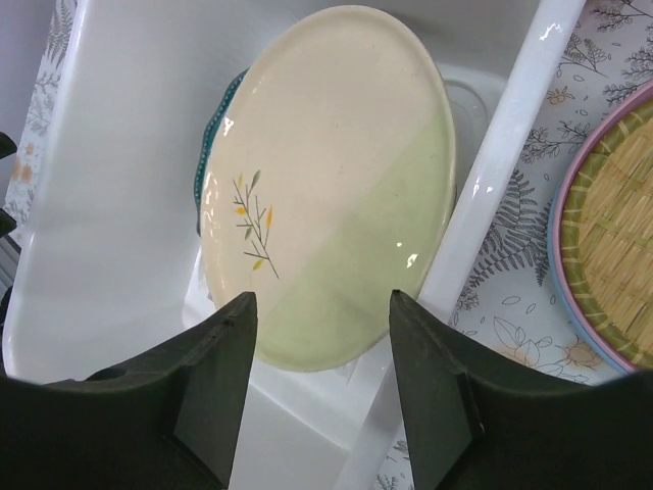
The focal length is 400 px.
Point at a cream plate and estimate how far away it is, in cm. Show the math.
Pixel: (328, 193)
Edges: (260, 358), (395, 19)
Size in pixels = √((395 - 260)² + (358 - 19)²) = 365 px
Real size ≈ 18.5 cm
Distance = focal length · real size / size in pixels = 400 · 18.5 / 365 = 20.3 cm
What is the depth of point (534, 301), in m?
0.276
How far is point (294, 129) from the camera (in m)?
0.237
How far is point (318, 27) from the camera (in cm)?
22.2
